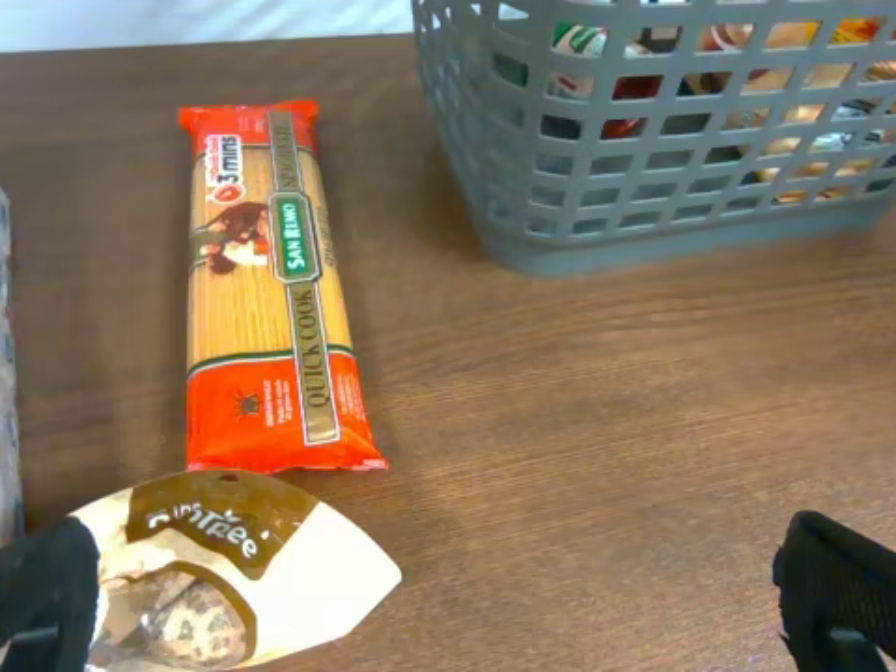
If the gripper was sweeping leftward in the camera view to line up with the orange spaghetti pack and stopped now, which describes its error, stopped short or overshot?

Stopped short

Seen from the camera, would moving rightward make the gripper's sideways miss of the orange spaghetti pack worse?

Yes

